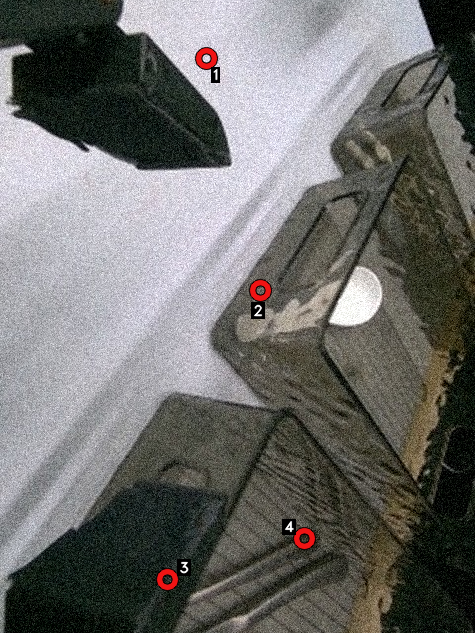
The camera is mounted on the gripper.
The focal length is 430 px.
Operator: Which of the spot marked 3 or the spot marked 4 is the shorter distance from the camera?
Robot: the spot marked 3
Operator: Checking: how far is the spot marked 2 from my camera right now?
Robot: roughly 245 millimetres
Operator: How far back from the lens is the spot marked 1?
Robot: roughly 248 millimetres
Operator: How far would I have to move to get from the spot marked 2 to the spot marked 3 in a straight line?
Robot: roughly 183 millimetres
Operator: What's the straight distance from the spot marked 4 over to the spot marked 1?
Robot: roughly 309 millimetres
